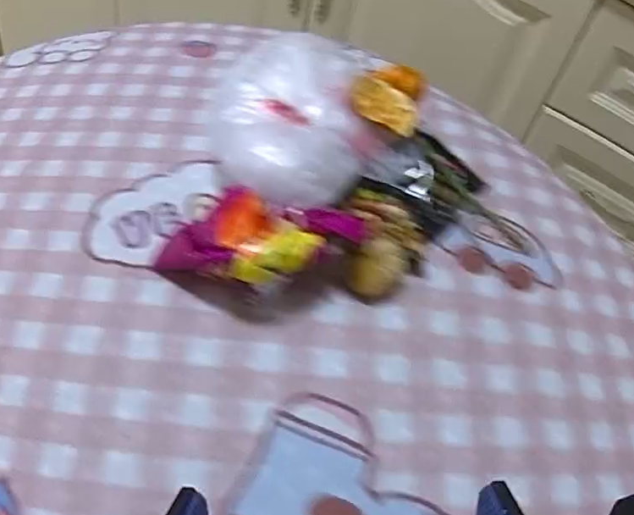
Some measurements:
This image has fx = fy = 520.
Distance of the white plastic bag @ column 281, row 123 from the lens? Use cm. 21.6
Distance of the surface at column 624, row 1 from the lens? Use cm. 57.8
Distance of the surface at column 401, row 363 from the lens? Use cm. 19.9
